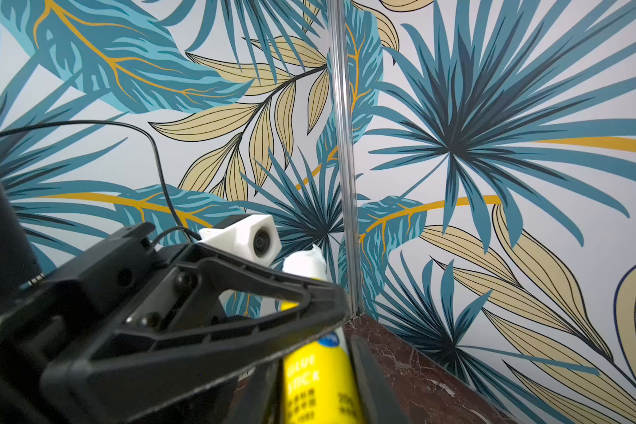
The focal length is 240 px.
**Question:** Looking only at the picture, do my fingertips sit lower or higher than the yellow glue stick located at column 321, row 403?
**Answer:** higher

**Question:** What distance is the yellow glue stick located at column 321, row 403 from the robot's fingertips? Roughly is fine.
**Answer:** 3 centimeters

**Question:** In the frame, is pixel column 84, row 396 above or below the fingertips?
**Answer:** below

